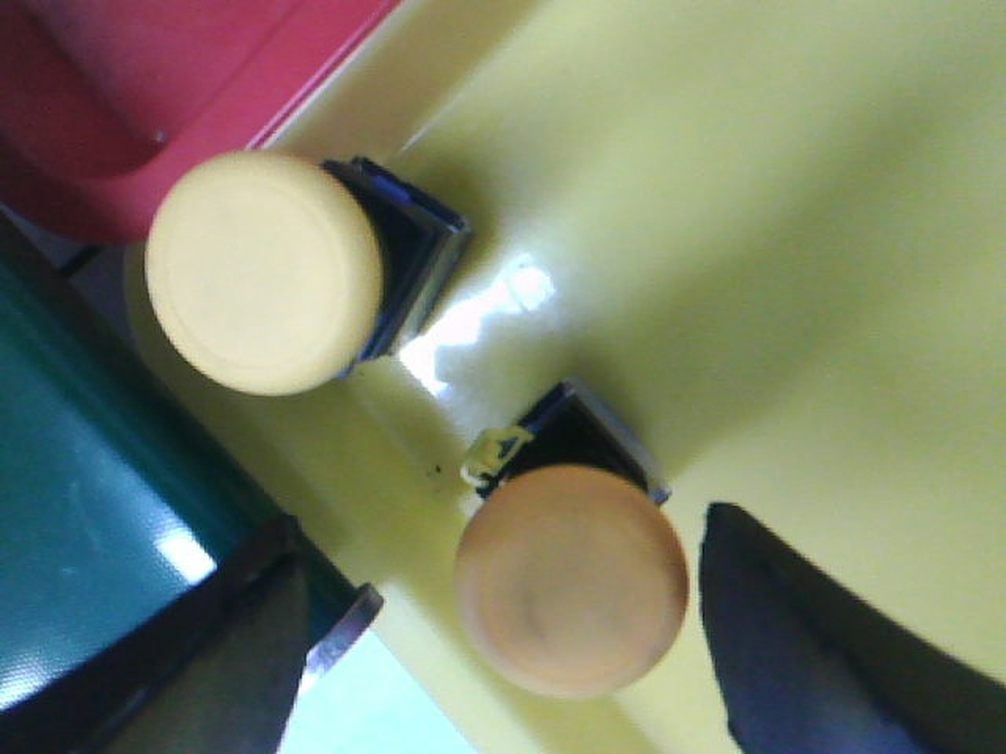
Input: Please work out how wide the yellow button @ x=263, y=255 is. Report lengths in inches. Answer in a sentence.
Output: It measures about 1.5 in.
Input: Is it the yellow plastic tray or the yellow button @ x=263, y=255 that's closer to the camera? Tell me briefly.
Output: The yellow button, it seems.
